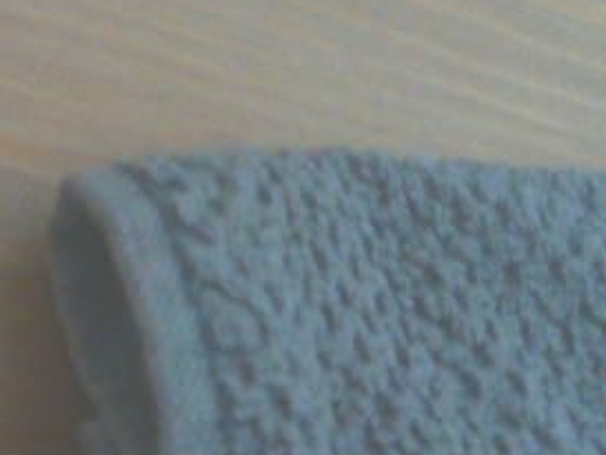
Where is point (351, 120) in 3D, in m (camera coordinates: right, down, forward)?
(0.007, -0.015, 0.187)

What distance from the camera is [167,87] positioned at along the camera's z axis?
17.2cm

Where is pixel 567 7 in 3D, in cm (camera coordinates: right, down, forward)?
(4.0, -3.4, 21.6)

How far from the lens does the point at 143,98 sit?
17.0cm

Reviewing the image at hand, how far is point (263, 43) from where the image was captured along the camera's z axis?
18.2 cm

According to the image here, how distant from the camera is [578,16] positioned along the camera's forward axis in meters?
0.217

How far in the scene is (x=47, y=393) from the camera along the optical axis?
15.2 cm

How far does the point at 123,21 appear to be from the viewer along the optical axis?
0.563 ft

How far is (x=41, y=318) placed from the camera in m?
0.155

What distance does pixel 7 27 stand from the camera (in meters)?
0.163

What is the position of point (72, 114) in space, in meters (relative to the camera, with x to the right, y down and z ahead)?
(-0.028, -0.014, 0.164)

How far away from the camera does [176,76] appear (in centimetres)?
17.3
